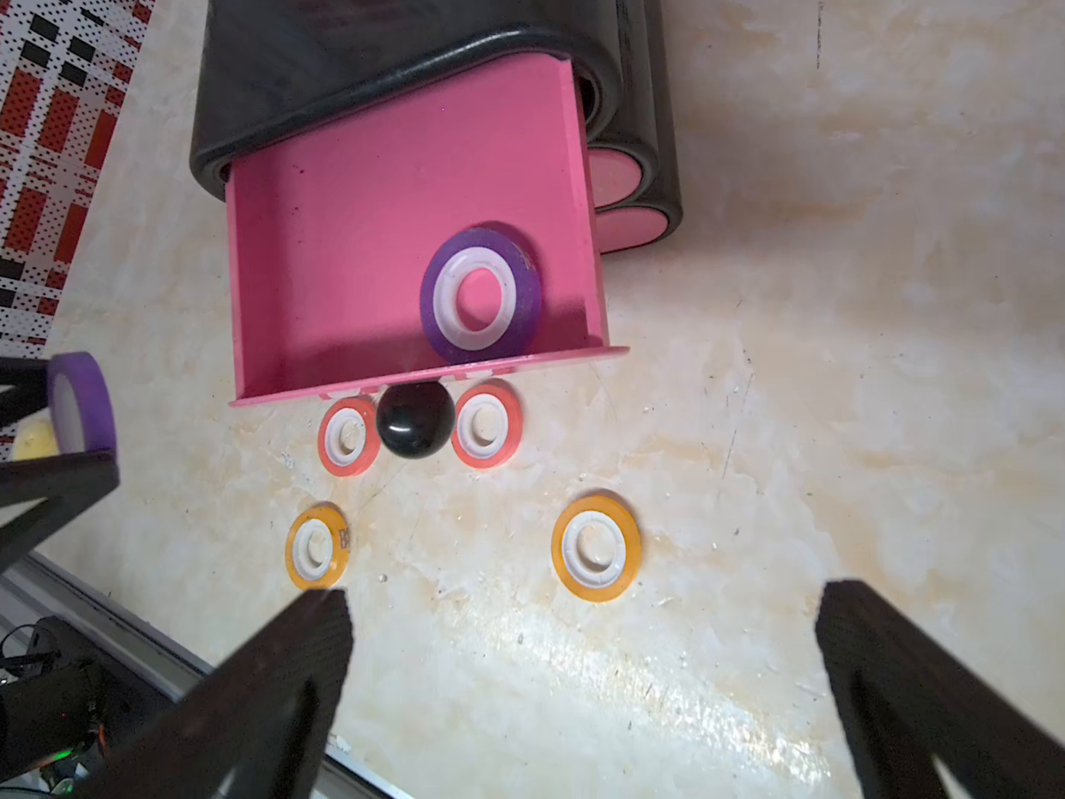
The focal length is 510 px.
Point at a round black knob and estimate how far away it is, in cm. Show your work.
Location: (417, 412)
Edges: (377, 425), (454, 416)
Size in the image = √((454 − 377)² + (425 − 416)²) = 78 px
True size ≈ 3.0 cm
Depth = focal length × true size / size in the image = 510 × 3.0 / 78 = 19.6 cm
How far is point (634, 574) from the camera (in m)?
0.295
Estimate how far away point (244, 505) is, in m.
0.421
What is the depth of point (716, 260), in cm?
31.7
